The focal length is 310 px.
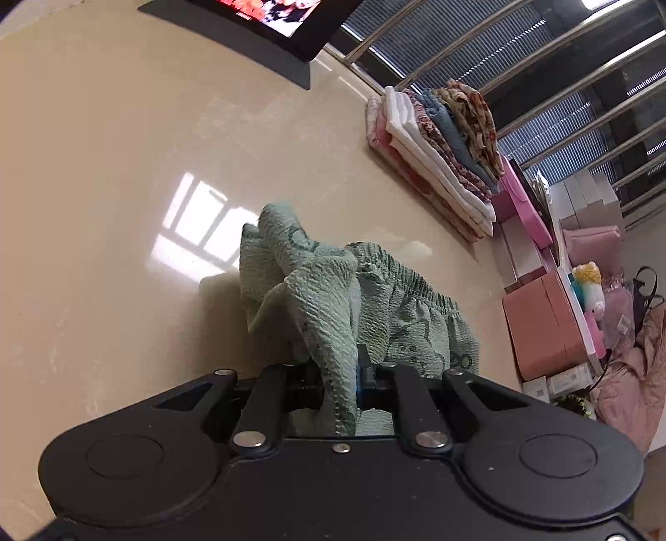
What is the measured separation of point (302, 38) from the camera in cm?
40.7

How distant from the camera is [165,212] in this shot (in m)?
0.177

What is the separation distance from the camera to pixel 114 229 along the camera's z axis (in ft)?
0.485

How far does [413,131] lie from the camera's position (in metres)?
0.410

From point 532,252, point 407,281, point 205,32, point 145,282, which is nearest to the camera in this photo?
point 145,282

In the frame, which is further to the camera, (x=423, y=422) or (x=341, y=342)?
(x=341, y=342)

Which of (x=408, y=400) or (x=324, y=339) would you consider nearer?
(x=408, y=400)

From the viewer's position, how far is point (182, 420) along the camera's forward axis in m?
0.063

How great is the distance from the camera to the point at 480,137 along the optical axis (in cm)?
44.2

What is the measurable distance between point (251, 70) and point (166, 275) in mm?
301

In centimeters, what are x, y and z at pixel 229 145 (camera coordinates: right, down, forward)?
(-9.7, -11.2, 24.3)

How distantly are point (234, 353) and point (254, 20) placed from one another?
1.633 feet

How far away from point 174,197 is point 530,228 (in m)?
0.664

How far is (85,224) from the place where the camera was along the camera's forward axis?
135mm

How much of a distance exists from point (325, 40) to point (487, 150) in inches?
13.26

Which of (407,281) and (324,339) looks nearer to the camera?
(324,339)

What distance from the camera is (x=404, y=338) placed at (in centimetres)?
22.3

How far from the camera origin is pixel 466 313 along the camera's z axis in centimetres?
41.5

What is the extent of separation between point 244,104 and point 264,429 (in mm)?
317

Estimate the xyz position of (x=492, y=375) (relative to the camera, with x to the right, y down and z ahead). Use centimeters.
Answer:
(21.9, 14.5, 39.8)

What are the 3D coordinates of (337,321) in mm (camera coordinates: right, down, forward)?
(-1, 17, 112)

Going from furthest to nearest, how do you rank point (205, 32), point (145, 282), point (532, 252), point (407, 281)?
point (532, 252) → point (205, 32) → point (407, 281) → point (145, 282)

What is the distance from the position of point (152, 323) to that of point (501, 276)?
0.669m
